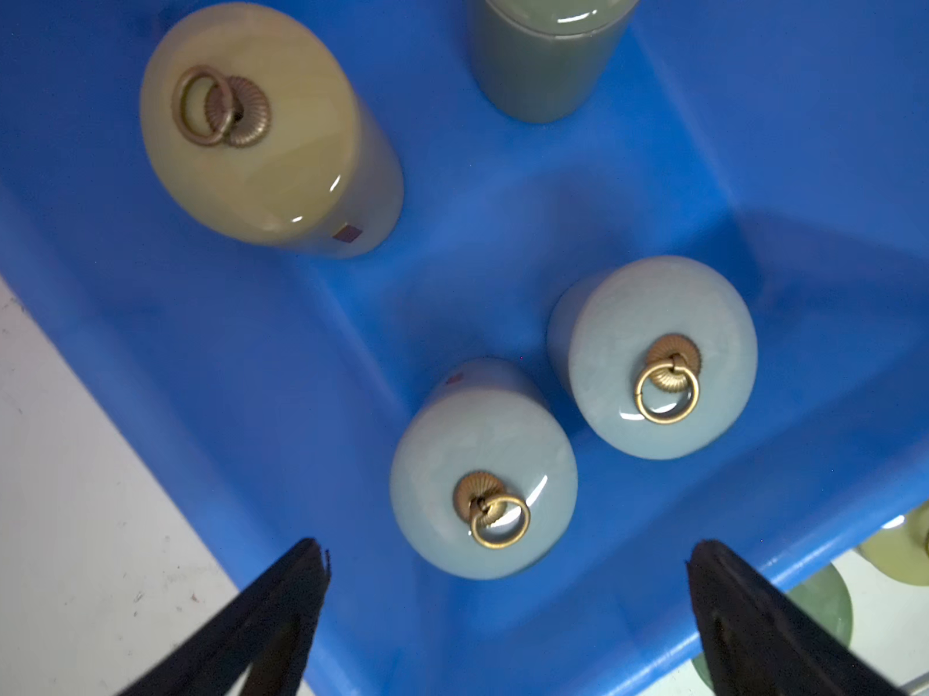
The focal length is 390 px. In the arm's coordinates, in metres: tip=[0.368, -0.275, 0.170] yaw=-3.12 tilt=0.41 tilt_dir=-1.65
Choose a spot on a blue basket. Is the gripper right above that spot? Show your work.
Blue basket: pixel (827, 148)
Where the gripper would land: (499, 467)
Gap right in the picture ≈ 0.149 m
Gap up in the picture ≈ 0.128 m
Picture right, in the arm's axes = (cos(yaw), sin(yaw)) = (cos(-3.12), sin(-3.12)) = (-1.000, -0.022)
Picture up, in the arm's axes = (-sin(yaw), cos(yaw)) = (0.022, -1.000)
Move = gap right × picture right + gap up × picture up = 0.149 × (-1.000, -0.022) + 0.128 × (0.022, -1.000) = (-0.146, -0.131) m
Target = tip + move = (0.368, -0.275) + (-0.146, -0.131) = (0.222, -0.406) m
Length of the move = √((-0.146)² + (-0.131)²) = 0.196 m
Lined up (within 0.02 m)? 0.196 ≥ 0.02, so no
